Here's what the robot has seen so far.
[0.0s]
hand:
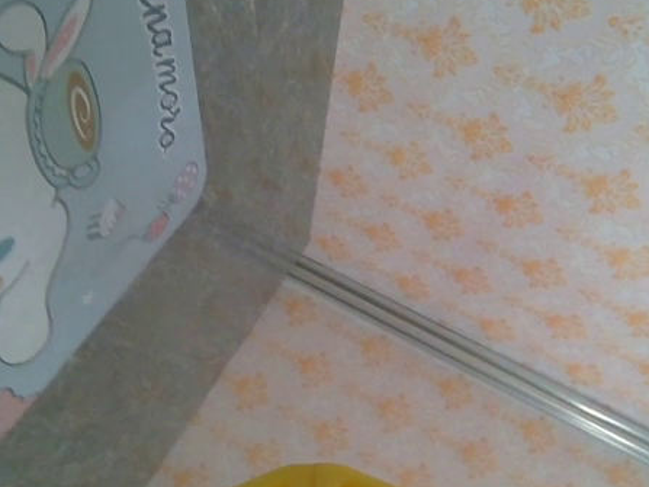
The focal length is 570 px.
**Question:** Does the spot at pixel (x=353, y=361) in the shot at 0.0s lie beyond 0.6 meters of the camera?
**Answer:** Yep.

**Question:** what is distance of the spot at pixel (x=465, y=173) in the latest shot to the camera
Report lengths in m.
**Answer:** Around 0.601 meters.

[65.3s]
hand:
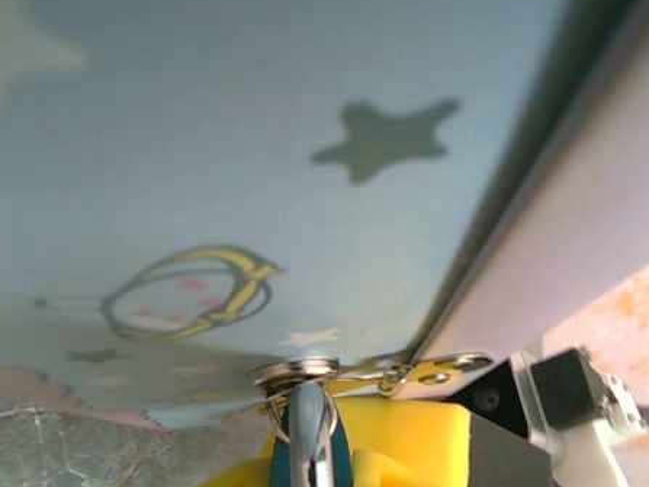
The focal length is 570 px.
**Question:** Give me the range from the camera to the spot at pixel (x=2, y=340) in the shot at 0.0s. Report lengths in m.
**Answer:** Around 0.154 meters.

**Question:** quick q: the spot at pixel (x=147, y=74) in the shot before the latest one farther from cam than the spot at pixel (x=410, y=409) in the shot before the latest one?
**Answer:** Nope.

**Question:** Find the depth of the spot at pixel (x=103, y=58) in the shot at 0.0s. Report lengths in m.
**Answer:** Around 0.142 meters.

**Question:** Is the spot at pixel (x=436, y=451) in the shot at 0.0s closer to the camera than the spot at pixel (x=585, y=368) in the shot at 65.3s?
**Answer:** Nope.

